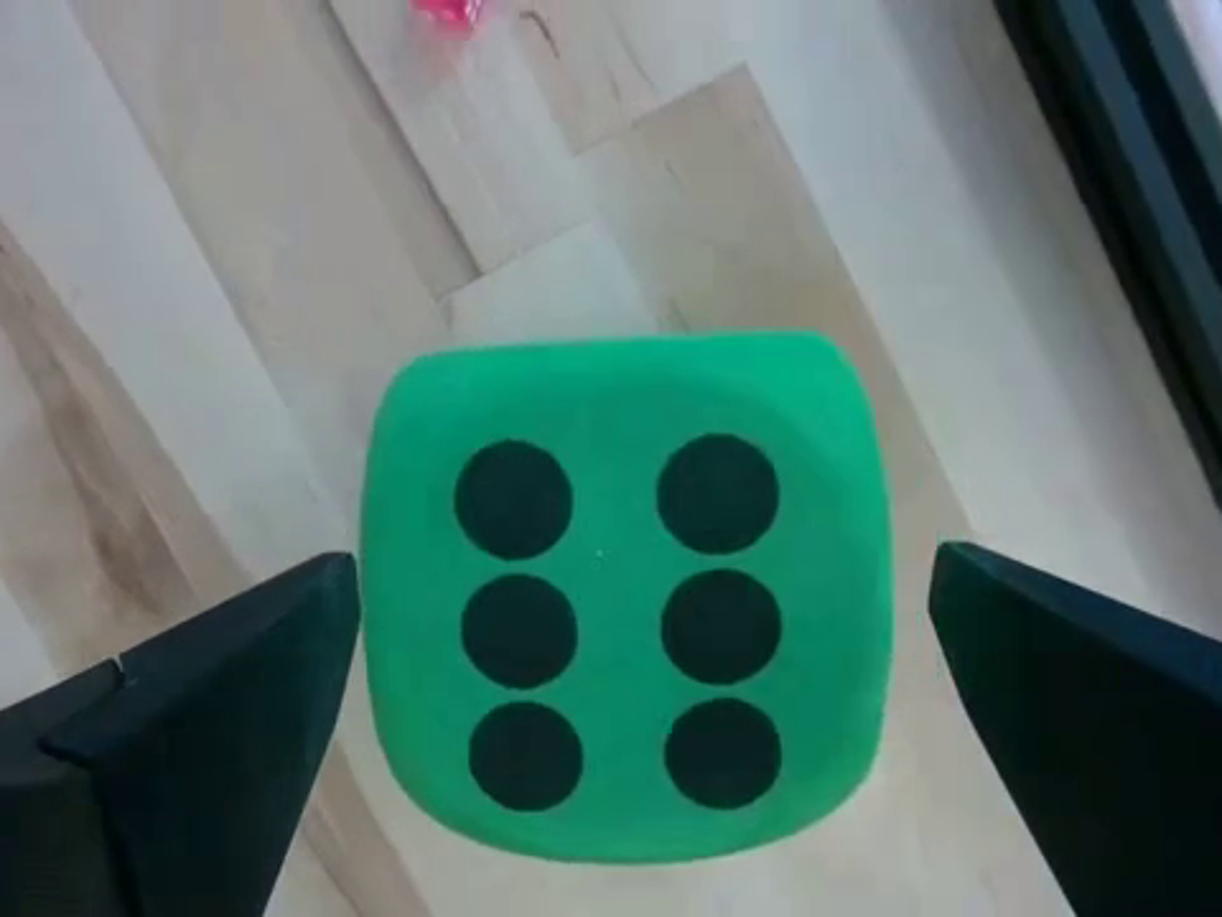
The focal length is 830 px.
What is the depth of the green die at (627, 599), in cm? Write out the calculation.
Physical size ≈ 7.6 cm
Edges: (614, 343), (641, 860)
Size in the image = √((641 - 614)² + (860 - 343)²) = 518 px
Depth = focal length × physical size / size in the image = 830 × 7.6 / 518 = 12.2 cm
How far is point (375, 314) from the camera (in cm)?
19.5
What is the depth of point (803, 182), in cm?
18.6
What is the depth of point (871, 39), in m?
0.182
